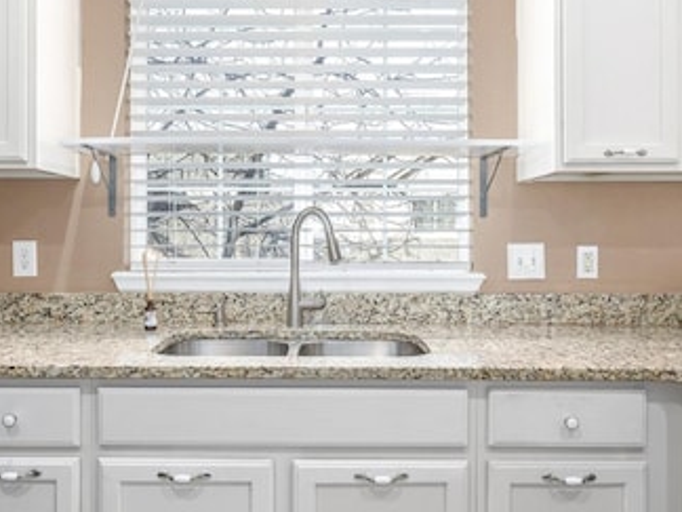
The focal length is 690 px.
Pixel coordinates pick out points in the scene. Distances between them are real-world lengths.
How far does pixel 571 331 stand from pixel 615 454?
532 mm

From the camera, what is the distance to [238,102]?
2.28 metres

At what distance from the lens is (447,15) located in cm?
230

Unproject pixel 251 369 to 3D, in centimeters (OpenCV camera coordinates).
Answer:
(-21, 27, 162)

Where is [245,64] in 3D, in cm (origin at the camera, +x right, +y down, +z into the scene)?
(-32, -64, 227)

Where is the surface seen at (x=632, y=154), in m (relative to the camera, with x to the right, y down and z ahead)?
(0.82, -0.29, 1.96)

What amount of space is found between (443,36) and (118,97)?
1.10m

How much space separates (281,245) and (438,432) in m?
0.92

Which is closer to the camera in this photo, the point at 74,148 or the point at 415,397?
the point at 415,397

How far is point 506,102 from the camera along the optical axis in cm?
231

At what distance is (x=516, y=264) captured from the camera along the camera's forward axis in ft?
7.59

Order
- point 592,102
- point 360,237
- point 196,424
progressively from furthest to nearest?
point 360,237 > point 592,102 > point 196,424

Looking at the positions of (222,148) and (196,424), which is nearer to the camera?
(196,424)

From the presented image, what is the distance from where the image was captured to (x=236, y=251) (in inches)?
91.1

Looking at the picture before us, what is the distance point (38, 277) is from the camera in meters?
2.26

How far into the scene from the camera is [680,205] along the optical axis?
233 centimetres

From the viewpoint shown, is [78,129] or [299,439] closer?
[299,439]

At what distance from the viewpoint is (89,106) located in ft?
7.41

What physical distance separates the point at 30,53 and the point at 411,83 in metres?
1.18

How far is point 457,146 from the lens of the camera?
2.04 m

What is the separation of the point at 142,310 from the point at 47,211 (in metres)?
0.46

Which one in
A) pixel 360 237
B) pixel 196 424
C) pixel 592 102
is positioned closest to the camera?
pixel 196 424

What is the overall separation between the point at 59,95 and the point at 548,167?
4.90 ft
